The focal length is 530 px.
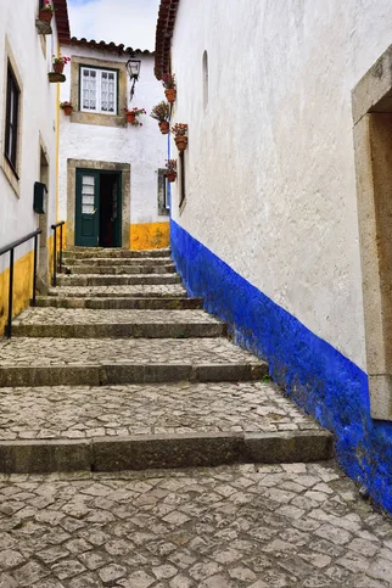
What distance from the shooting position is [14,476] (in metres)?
2.97

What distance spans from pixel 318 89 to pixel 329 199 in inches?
28.5

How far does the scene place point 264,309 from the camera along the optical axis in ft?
15.0

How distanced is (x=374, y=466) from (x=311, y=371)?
0.92m

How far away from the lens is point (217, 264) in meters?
6.37

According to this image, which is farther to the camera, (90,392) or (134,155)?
(134,155)

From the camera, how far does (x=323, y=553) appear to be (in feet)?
7.55

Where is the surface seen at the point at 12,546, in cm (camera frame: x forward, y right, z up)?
(231, -78, -106)

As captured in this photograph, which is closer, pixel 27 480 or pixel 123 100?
pixel 27 480

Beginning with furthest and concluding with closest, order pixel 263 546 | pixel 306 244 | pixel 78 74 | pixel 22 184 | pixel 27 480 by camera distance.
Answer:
pixel 78 74
pixel 22 184
pixel 306 244
pixel 27 480
pixel 263 546

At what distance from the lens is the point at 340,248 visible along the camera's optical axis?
10.0 feet

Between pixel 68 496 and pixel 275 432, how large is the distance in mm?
1263

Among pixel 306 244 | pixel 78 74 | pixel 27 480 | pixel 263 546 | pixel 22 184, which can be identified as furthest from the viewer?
pixel 78 74

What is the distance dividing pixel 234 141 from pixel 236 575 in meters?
4.32

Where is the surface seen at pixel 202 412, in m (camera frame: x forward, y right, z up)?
(3.66, 0.04, -0.80)

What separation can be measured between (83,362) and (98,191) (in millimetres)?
9203

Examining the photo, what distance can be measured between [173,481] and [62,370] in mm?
1666

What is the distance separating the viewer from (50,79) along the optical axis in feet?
28.7

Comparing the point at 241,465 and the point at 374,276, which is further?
the point at 241,465

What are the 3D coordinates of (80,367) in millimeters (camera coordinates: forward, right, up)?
(4303, -923, -583)

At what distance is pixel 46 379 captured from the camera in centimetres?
425

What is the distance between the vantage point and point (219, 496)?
2798 mm

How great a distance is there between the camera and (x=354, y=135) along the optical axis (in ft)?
9.21
